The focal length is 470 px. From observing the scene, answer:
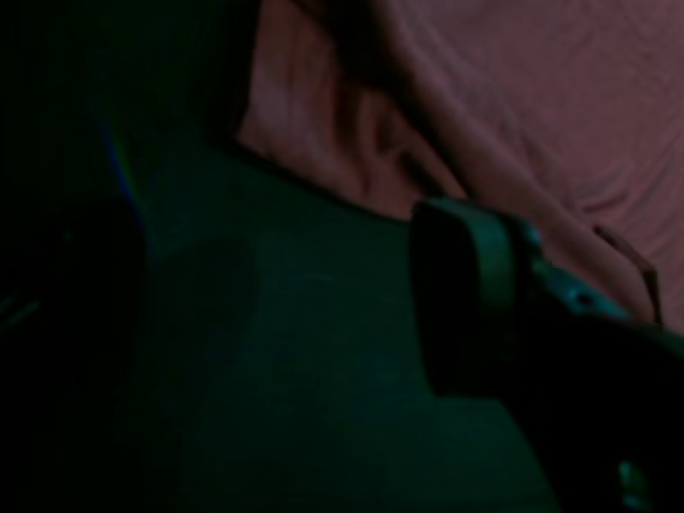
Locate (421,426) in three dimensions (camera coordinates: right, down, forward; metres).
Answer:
(0.034, 0.074, 0.210)

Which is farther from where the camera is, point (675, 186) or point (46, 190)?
point (675, 186)

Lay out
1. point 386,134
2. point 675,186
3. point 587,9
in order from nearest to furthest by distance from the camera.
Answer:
point 386,134 → point 587,9 → point 675,186

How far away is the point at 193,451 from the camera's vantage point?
5.44 inches

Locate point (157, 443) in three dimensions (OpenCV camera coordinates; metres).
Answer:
(-0.054, 0.055, 0.130)

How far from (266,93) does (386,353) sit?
4.35 inches

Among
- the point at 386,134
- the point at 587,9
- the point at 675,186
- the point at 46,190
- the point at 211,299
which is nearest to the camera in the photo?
the point at 46,190

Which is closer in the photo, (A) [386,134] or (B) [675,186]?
(A) [386,134]

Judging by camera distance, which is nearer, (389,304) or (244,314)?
(244,314)

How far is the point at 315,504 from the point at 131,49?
0.164 m

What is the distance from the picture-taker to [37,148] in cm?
10.7

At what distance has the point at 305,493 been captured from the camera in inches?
6.64

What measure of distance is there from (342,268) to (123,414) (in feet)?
0.291

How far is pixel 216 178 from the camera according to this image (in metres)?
0.139

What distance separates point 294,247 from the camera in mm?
160

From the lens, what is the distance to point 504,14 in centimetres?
23.3

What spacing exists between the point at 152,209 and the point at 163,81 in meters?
0.037

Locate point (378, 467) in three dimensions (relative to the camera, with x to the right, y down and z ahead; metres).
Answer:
(0.014, 0.086, 0.193)

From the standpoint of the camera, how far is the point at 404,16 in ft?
0.537

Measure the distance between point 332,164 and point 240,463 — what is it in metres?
0.105

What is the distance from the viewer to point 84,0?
112mm

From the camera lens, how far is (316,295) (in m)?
0.167

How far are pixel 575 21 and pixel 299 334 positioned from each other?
24.6 cm
